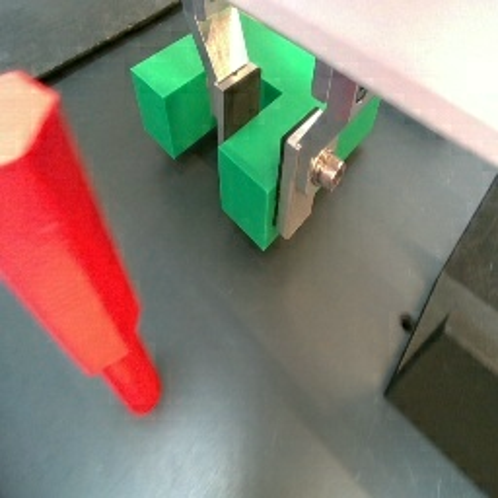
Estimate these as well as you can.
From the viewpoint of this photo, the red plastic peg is 5.8cm away.
